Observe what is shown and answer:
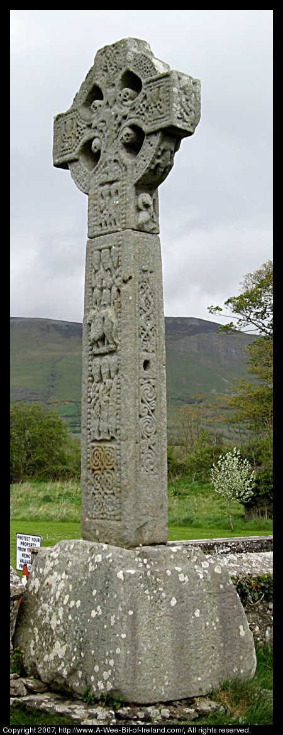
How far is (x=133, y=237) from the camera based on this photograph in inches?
247

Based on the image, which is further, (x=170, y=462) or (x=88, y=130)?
(x=170, y=462)

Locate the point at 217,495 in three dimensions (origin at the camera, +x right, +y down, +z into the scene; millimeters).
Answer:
(2539, 4253, 25531)

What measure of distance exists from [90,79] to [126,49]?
0.61 m

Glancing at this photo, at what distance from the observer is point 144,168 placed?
6285mm

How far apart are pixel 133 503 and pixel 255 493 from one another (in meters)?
17.0

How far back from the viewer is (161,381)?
6.27 m

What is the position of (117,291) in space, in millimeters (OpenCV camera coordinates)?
(-199, -624, 6324)

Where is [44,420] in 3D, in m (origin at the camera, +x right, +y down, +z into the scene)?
(-4.88, 2.67, 38.59)

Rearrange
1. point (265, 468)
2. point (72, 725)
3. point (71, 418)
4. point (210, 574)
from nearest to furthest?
point (72, 725) < point (210, 574) < point (265, 468) < point (71, 418)

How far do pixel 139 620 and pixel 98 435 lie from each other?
1.57 meters

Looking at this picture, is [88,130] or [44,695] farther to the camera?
[88,130]

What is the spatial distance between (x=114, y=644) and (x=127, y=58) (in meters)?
4.69

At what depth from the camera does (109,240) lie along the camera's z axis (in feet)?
21.2

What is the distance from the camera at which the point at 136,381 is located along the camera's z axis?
6105mm

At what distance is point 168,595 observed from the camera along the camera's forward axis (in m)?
5.65

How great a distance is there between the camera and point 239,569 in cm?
757

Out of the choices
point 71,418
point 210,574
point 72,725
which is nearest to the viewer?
point 72,725

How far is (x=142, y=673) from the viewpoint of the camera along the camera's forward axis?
5379 millimetres

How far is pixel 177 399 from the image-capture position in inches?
3135

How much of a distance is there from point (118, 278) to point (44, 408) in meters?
52.8

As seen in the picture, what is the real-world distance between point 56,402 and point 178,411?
26918mm

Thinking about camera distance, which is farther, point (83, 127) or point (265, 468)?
point (265, 468)
